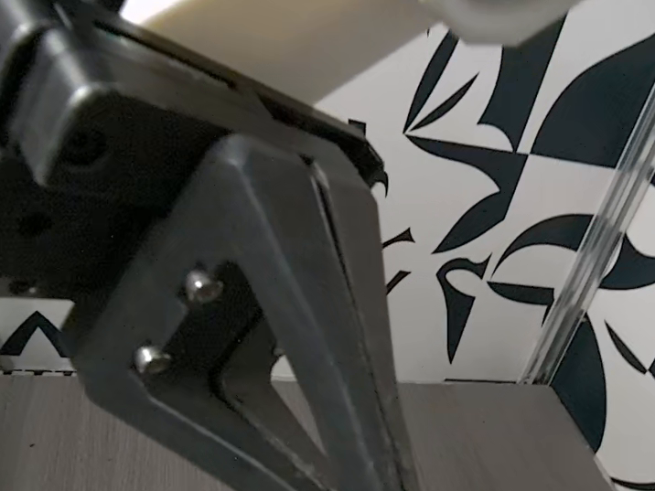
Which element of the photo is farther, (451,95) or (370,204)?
(451,95)

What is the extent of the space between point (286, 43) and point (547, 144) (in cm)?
68.3

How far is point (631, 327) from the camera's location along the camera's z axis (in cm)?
75.8

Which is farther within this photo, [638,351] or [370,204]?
[638,351]

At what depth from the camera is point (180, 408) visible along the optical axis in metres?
0.13

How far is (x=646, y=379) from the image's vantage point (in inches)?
28.27

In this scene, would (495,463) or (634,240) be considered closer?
(495,463)

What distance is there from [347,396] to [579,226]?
0.78 m

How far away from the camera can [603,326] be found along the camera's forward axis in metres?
0.81

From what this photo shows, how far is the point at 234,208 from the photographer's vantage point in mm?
116

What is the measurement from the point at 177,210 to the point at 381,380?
4.9cm

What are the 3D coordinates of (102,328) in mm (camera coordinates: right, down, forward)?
(-47, 18, 136)

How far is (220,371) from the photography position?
145 mm

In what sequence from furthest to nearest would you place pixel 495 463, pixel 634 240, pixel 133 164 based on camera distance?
pixel 634 240 → pixel 495 463 → pixel 133 164

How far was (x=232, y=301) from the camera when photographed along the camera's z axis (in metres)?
0.13

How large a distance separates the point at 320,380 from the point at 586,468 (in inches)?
28.79

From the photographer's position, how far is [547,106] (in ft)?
2.39

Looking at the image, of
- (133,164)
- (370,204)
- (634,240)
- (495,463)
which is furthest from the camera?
(634,240)

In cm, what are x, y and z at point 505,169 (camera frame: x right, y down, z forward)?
(21.9, -8.2, 75.7)

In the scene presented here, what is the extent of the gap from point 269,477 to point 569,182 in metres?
0.74

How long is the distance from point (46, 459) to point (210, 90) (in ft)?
1.90

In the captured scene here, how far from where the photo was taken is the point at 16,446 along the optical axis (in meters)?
0.60

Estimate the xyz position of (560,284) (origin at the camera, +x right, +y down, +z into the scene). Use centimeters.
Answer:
(33.6, 5.6, 85.8)
